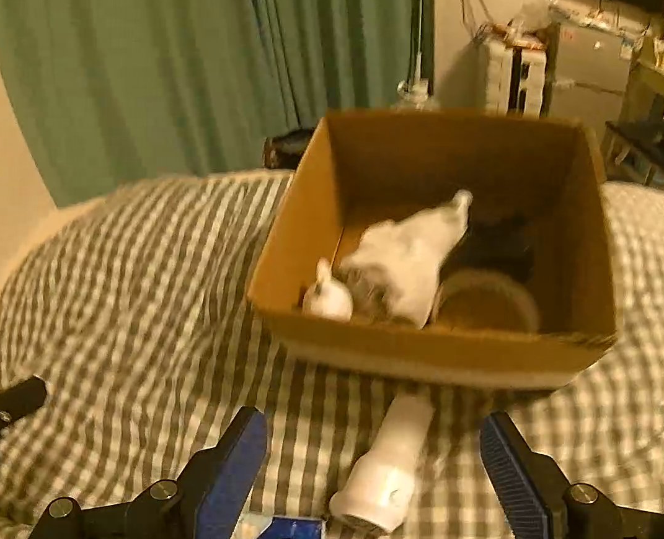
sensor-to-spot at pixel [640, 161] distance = 5.2 ft.
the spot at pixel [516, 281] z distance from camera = 0.9 ft.
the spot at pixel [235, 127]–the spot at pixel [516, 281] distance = 5.5 ft.
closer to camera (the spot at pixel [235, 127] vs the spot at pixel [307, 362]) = The spot at pixel [307, 362].
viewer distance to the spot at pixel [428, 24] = 5.6 ft.
